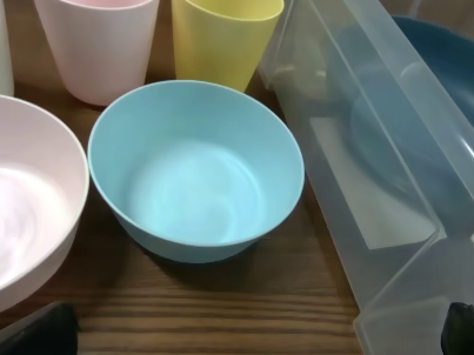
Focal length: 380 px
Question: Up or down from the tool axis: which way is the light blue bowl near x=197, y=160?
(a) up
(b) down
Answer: (b)

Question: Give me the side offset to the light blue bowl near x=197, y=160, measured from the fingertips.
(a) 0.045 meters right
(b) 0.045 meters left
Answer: (b)

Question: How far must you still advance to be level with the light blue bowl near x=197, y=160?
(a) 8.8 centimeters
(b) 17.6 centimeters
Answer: (b)

